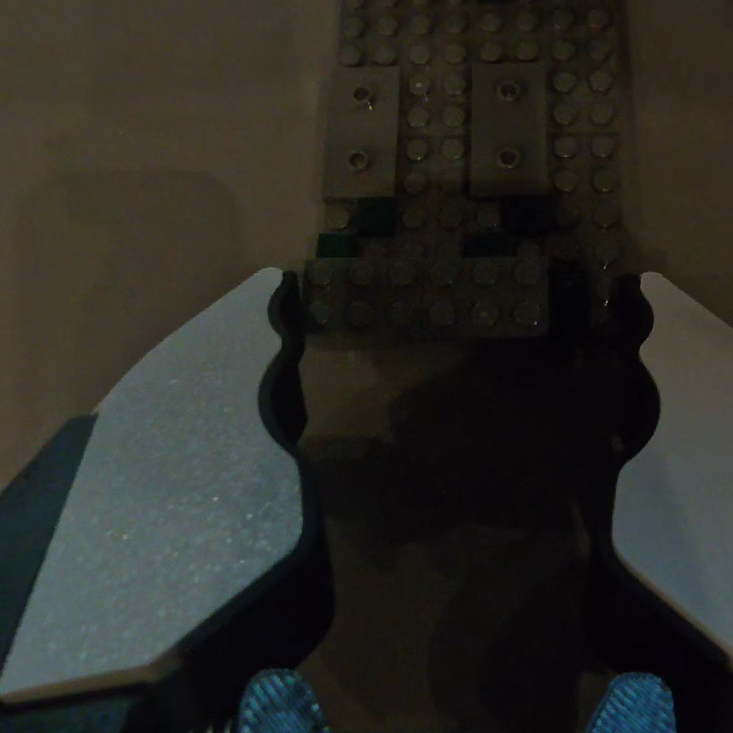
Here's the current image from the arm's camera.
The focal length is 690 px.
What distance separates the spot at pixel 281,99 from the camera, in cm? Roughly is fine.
The depth is 17 centimeters.
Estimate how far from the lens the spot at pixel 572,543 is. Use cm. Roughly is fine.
About 13 centimeters.
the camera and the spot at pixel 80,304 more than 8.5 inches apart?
No
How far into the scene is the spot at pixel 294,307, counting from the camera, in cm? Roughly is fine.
Around 13 centimeters.
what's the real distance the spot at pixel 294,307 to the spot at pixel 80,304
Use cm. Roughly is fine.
That's roughly 7 centimeters.
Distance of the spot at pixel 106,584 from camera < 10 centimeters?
Yes
